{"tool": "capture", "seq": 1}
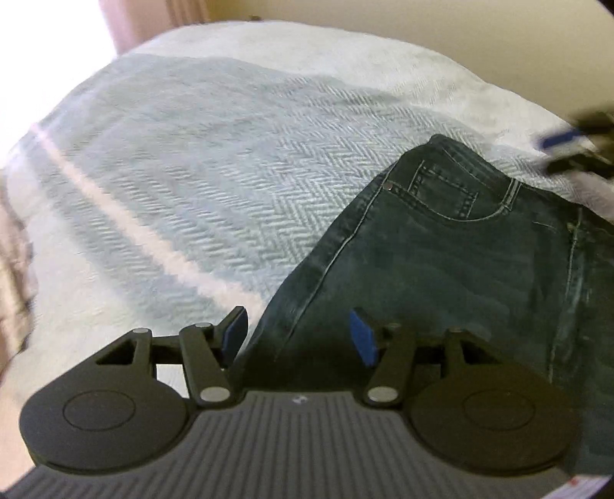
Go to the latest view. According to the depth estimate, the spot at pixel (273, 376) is 15.6 cm from the camera.
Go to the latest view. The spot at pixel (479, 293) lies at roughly 17.5 cm from the camera.
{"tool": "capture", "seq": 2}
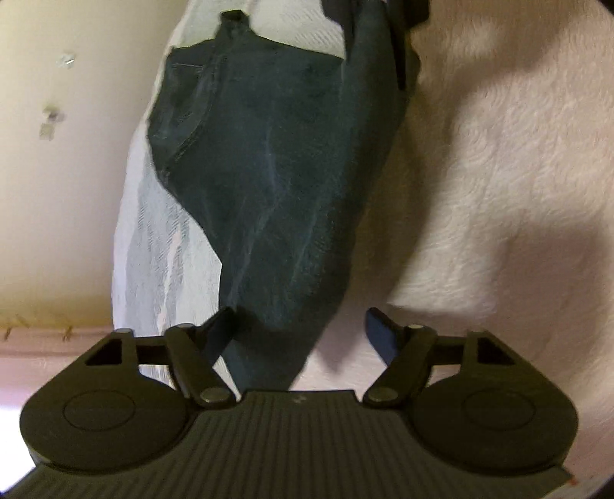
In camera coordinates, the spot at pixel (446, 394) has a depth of 5.9 cm.
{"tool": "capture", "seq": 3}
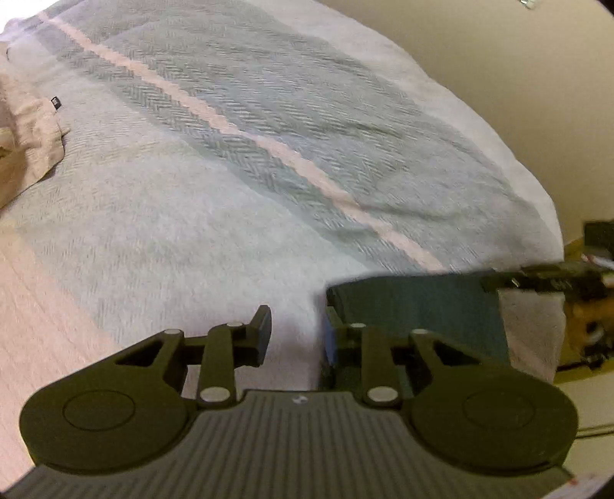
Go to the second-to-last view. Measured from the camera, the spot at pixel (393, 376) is 7.1 cm away.
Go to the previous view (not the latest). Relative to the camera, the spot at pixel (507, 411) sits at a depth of 4.8 cm.
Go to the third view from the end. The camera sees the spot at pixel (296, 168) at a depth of 25.7 cm.
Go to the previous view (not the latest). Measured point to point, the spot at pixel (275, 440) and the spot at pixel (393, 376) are 3.7 cm apart.
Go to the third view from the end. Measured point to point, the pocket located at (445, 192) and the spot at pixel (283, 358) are 18.1 cm apart.
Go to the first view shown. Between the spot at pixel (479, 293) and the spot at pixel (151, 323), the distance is 25.2 cm.
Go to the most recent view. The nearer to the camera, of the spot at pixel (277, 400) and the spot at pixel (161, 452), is the spot at pixel (161, 452).
